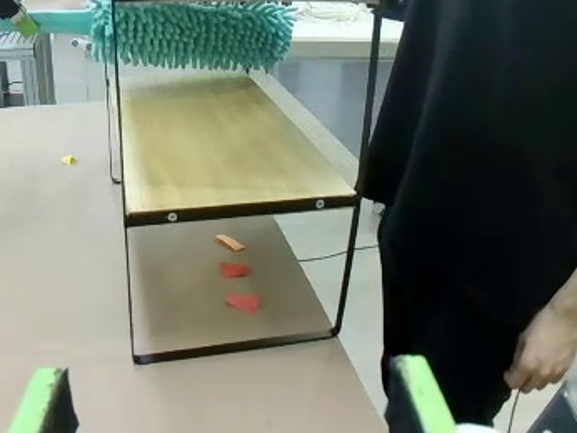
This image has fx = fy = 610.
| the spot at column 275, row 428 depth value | 471mm |
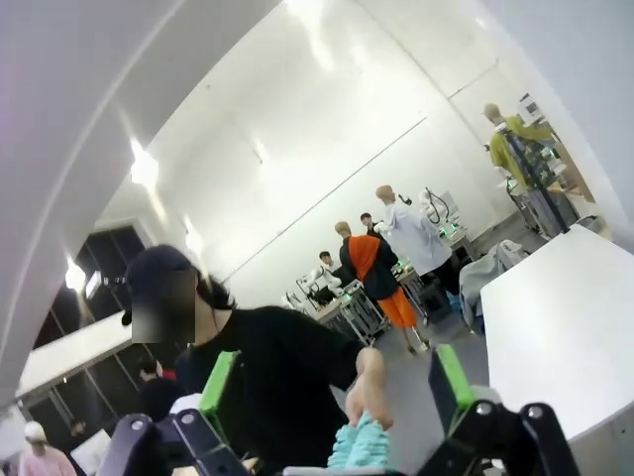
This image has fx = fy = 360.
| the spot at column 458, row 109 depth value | 4700mm |
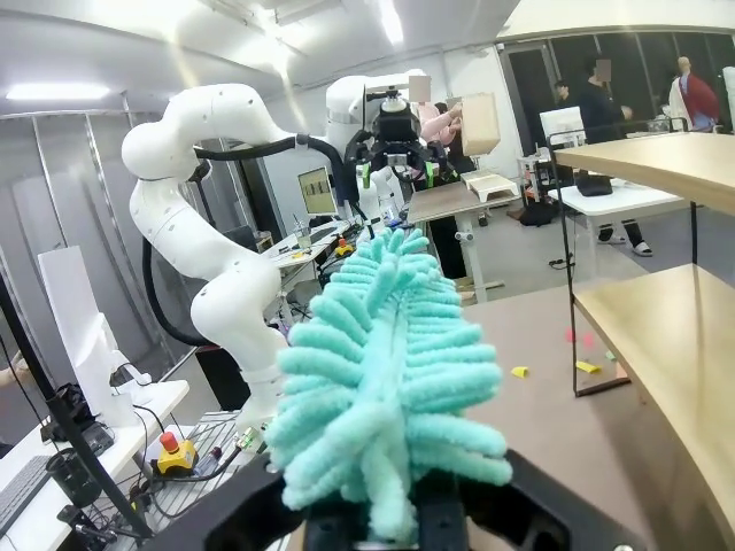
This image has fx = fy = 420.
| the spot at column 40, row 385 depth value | 454mm |
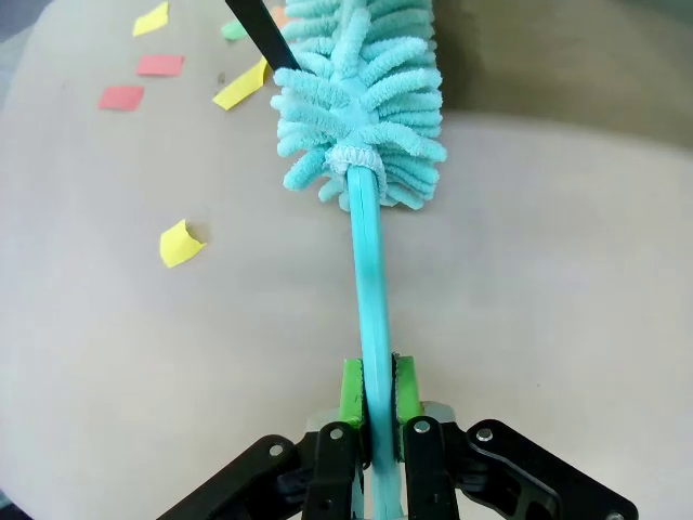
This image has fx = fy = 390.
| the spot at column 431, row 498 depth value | 77mm |
